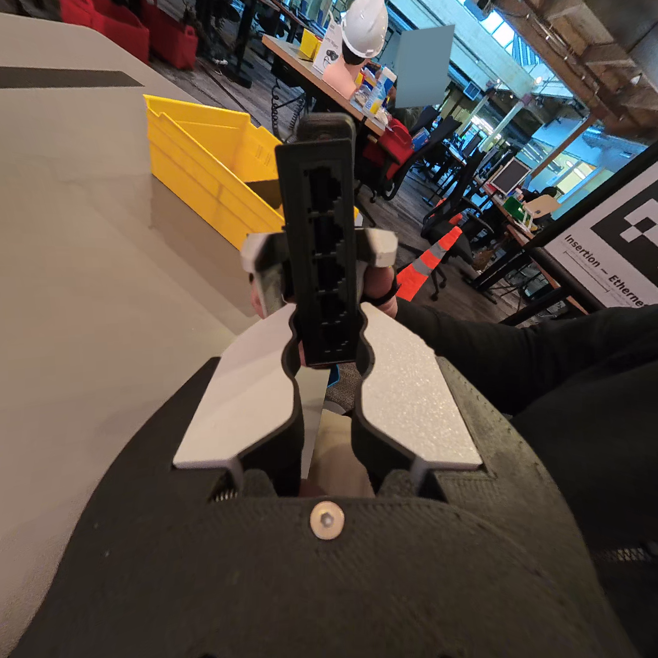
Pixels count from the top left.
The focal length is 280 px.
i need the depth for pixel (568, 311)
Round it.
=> ~2.2 m
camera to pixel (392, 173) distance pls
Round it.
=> ~2.1 m
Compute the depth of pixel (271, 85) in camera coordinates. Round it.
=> ~4.1 m
